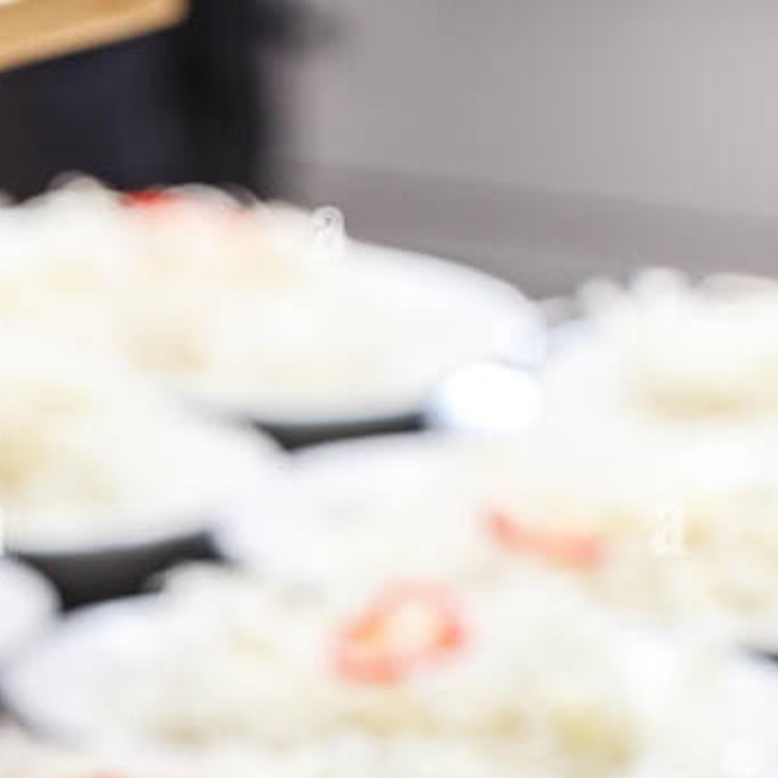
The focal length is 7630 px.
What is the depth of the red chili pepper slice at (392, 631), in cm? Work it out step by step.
Edge pixels: (332, 666), (462, 606)
True size ≈ 4.4 cm
Size in pixels = sqrt((462 - 332)^2 + (666 - 606)^2) = 143 px
Depth = focal length * true size / size in pixels = 7630 * 4.4 / 143 = 234.8 cm
